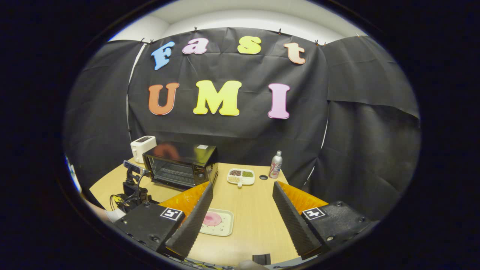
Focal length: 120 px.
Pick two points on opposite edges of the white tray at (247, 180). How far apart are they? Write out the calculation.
Real span ≈ 15.6 cm
Edges: (227, 175), (254, 177)
Span in the image = √((254 − 227)² + (177 − 175)²) = 27 px
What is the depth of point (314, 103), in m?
0.744
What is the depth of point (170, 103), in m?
0.793
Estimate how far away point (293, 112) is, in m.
0.778
